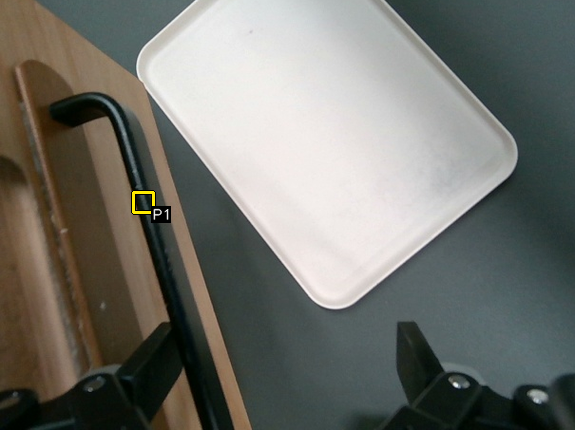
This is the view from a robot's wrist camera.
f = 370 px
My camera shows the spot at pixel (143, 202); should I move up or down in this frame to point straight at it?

Up.

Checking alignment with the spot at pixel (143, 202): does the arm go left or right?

Left.

